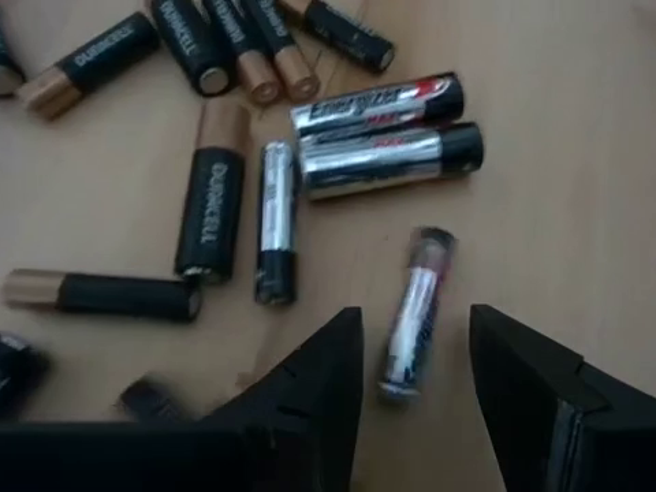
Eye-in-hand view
For the small silver battery at (416, 313) versus point (447, 51), the deeper object is point (447, 51).
In camera coordinates, point (439, 421) has a depth of four inches.
Between point (118, 163) and point (447, 51), the distance is four inches.
Of point (82, 414) and point (118, 163), the one with the larger depth is point (118, 163).
The 3D distance between the small silver battery at (416, 313) and point (335, 44) comes to three inches.
